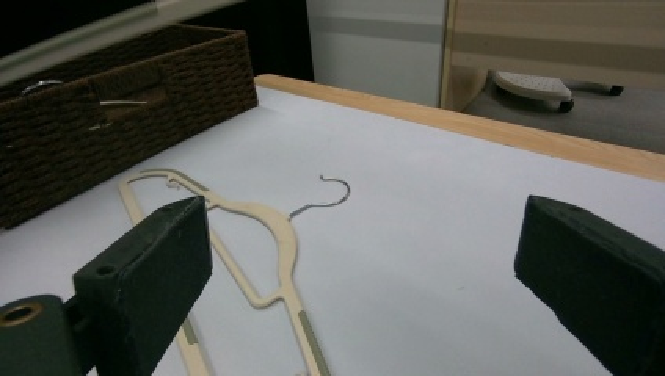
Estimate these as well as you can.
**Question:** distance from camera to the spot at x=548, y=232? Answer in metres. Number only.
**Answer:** 0.084

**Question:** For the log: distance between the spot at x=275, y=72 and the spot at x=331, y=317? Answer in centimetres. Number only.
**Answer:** 146.0

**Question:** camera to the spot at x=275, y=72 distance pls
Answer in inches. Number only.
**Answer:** 60.9

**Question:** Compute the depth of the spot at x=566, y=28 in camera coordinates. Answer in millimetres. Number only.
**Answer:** 1144

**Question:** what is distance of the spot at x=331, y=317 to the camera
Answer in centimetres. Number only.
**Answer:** 25.0

